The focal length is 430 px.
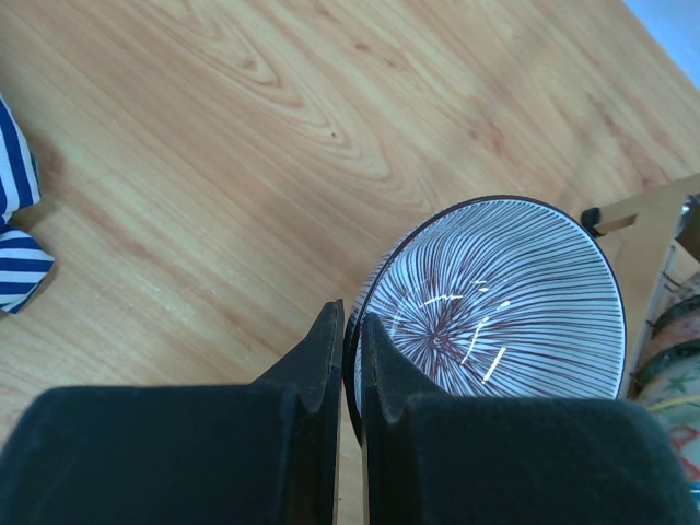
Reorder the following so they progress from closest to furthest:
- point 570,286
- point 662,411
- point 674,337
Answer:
point 570,286 → point 662,411 → point 674,337

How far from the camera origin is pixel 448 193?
28.2 cm

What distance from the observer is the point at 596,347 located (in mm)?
171

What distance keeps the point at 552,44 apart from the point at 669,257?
210 millimetres

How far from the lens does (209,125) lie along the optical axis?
0.754ft

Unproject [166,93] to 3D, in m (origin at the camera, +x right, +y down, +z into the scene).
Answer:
(-0.101, -0.092, 0.224)

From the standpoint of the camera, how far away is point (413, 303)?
17.4 centimetres

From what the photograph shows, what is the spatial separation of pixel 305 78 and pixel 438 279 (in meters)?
0.159

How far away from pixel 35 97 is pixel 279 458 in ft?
0.795

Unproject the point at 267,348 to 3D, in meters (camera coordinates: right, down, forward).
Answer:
(-0.046, 0.042, 0.219)

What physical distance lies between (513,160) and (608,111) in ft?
0.421

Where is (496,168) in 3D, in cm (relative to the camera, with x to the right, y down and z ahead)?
(9.9, -6.9, 30.2)

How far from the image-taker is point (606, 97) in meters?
0.366

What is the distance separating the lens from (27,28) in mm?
205

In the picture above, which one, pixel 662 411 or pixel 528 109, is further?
pixel 528 109

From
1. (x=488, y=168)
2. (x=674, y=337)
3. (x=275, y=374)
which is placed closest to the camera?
(x=275, y=374)

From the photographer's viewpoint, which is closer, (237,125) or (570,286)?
(570,286)

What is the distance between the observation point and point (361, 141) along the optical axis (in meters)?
0.264

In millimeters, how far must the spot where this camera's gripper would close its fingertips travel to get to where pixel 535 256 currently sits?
80

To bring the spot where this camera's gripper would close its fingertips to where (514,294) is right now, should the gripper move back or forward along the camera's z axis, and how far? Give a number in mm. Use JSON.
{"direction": "forward", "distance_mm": 29}

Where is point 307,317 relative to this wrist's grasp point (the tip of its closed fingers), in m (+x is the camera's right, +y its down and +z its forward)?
(-0.025, 0.009, 0.081)

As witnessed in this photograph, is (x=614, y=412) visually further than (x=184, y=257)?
No

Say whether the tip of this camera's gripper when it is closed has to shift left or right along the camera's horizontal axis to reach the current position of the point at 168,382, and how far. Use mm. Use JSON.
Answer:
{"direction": "left", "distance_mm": 87}

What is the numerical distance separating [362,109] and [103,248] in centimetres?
16.8

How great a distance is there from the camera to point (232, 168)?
0.754 feet

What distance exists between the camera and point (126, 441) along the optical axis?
3.2cm
